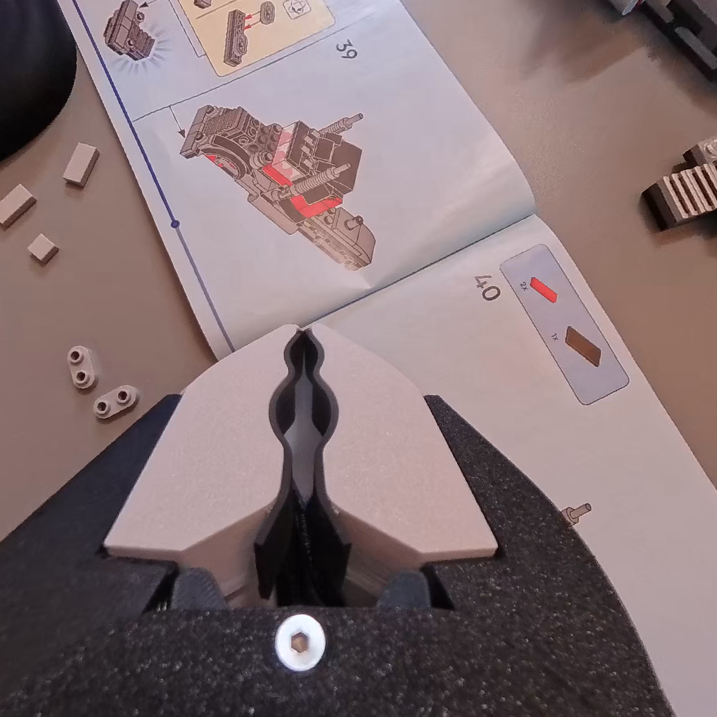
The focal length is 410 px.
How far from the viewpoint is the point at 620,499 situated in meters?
0.14

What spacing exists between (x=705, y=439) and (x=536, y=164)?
10.9 cm

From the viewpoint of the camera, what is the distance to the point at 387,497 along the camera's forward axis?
0.242 ft

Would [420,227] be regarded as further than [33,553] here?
Yes

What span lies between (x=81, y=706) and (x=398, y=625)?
0.120 ft

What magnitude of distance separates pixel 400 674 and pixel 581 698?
20mm

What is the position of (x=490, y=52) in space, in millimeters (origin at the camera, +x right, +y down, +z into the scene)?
(49, -120, 170)

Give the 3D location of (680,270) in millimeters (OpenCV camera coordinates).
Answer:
(109, -31, 160)

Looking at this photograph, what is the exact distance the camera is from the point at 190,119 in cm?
15.6

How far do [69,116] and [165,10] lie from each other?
0.06m

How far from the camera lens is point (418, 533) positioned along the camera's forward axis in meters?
0.07

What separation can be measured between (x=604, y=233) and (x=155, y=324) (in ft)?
0.54

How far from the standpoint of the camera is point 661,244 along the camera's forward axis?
0.528 ft

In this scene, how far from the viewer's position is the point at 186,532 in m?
0.06

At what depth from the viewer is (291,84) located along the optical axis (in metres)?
0.16

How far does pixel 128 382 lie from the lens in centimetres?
14.0

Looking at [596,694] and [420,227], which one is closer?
[596,694]

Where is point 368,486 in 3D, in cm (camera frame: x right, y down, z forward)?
(0.1, 2.3, 7.5)

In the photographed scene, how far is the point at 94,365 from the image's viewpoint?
13.9 cm

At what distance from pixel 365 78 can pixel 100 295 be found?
0.437 ft
